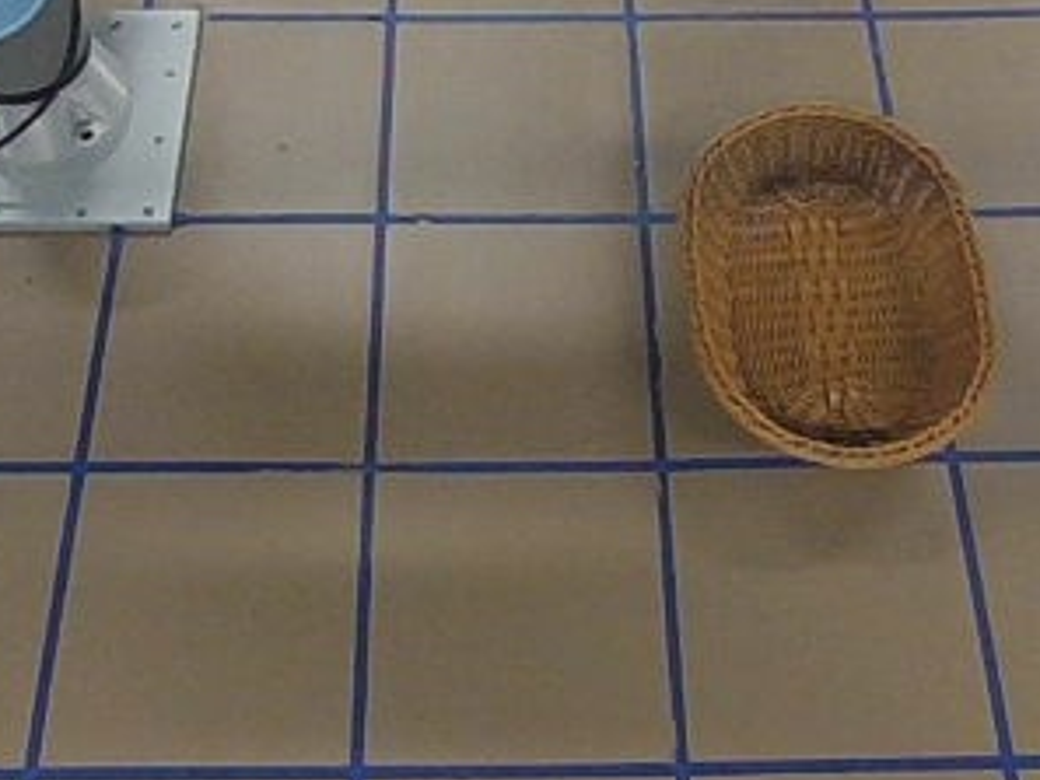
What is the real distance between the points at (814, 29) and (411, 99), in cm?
41.0
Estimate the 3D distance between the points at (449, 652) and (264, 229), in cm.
42.3
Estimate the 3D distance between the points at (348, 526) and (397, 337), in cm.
17.3
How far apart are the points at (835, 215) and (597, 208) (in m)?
0.215
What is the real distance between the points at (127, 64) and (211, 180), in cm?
15.0
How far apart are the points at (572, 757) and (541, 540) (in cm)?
16.7
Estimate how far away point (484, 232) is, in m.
1.176
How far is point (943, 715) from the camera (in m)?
0.961
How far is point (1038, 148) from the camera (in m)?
1.214
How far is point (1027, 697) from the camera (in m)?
0.968
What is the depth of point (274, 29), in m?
1.294
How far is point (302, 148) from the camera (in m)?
1.223
